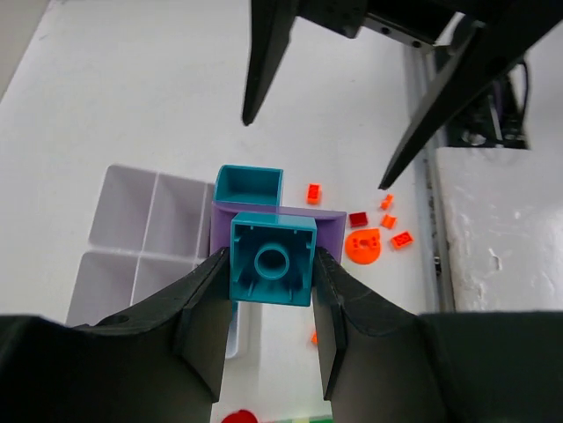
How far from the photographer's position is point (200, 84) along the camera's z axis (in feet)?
1.914

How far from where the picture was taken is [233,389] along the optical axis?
396mm

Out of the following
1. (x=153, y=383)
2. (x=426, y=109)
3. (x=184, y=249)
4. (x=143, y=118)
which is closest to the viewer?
(x=153, y=383)

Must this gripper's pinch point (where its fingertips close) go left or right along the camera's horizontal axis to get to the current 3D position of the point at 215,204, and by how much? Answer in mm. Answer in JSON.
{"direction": "left", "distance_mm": 25}

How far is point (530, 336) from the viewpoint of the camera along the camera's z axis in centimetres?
3.2

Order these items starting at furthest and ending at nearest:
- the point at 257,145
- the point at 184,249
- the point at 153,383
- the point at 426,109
the point at 257,145 > the point at 184,249 > the point at 426,109 > the point at 153,383

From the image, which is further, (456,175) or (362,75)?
(362,75)

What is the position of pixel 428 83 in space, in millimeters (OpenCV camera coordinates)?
(234, -215, 553)

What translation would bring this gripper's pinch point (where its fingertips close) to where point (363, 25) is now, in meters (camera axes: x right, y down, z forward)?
(0.053, -0.130, 0.054)

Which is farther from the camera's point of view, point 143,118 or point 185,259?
point 143,118

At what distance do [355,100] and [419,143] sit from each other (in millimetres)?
399

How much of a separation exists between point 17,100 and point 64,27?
7.15 inches

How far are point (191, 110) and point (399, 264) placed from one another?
15.75 inches

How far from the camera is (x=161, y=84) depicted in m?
0.589

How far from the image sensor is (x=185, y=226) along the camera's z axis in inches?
18.17

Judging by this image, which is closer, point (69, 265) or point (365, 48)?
point (69, 265)

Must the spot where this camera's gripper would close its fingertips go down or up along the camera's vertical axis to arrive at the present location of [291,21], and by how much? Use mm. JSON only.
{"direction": "up", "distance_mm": 123}

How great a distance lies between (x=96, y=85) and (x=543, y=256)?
0.733m

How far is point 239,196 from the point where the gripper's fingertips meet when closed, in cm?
4.4

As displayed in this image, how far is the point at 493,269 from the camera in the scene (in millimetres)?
427

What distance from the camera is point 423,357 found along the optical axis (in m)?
0.038

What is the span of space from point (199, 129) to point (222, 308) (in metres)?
0.472

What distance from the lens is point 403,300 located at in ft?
1.389

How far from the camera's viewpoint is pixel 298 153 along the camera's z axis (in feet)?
1.691

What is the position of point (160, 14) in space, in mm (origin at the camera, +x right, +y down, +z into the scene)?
(-240, -391, 661)

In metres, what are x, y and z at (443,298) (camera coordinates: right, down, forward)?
(0.199, 0.102, 0.426)

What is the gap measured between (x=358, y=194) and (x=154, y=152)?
1.042 ft
